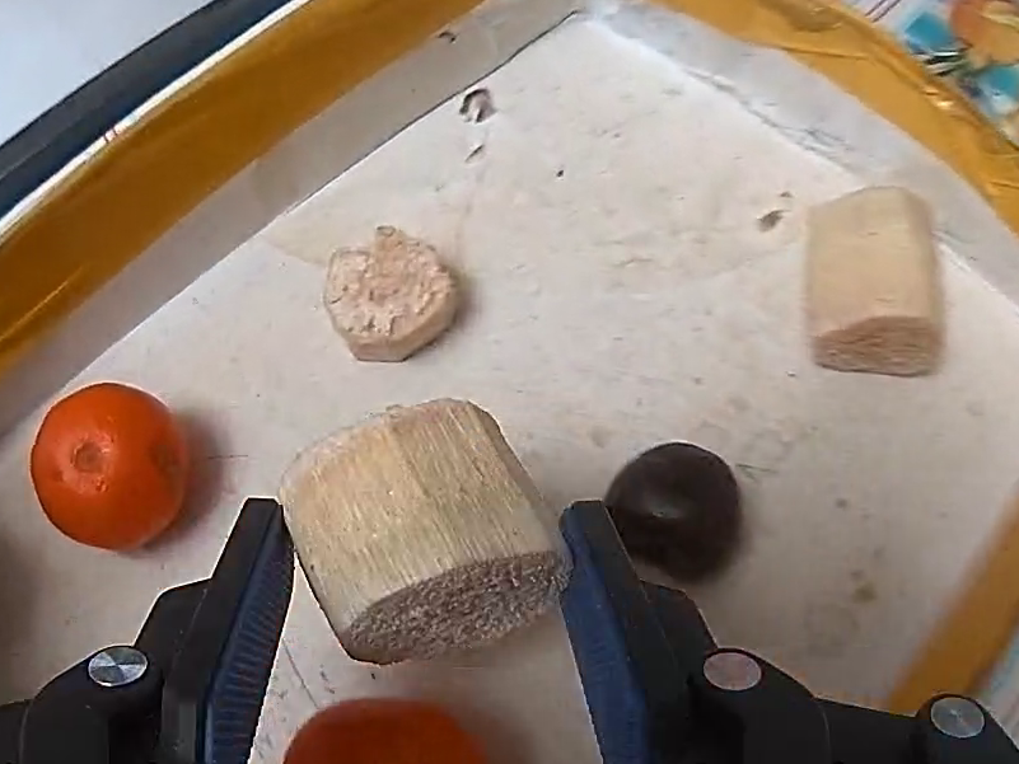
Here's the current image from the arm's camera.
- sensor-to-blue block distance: Blue block not visible.
- larger tan cylinder block position in the image: 421,551
- dark round fruit (x, y): 672,510
